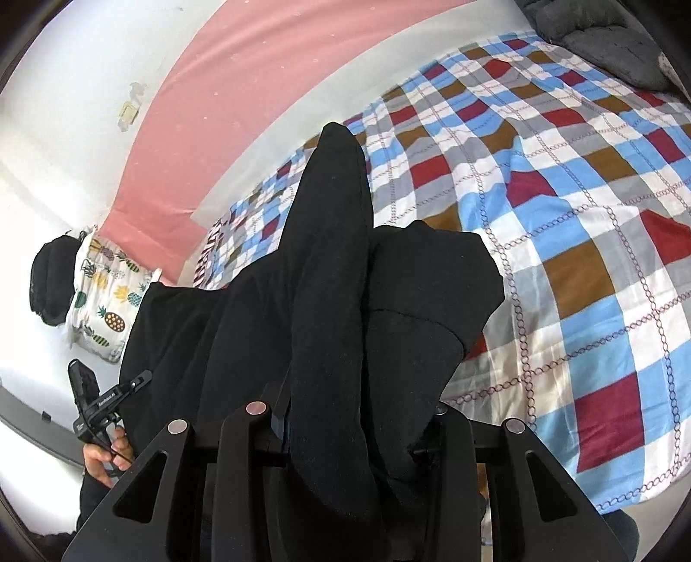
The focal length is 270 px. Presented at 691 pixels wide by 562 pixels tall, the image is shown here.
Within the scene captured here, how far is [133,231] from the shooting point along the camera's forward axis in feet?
3.600

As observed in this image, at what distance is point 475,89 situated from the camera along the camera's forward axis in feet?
1.395

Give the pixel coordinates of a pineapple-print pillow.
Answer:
[108,298]

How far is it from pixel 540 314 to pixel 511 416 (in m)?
0.096

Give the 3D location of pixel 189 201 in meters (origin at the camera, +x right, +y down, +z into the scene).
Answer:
(-0.702, -0.407, 1.017)

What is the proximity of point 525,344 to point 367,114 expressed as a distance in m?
0.730

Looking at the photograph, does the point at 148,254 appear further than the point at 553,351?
Yes

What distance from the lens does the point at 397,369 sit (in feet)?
0.293

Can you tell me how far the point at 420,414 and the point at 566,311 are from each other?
20.8cm

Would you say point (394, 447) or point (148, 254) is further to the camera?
point (148, 254)

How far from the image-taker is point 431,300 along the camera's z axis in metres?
0.104

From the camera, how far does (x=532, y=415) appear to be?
0.529 feet

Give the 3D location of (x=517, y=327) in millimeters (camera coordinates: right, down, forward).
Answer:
(162, 34, 211)

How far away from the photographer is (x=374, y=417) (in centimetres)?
8.0

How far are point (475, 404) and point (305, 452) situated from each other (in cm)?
19.4

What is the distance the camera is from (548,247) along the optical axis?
217 mm

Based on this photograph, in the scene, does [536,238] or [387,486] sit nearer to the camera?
[387,486]

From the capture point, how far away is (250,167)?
0.891m
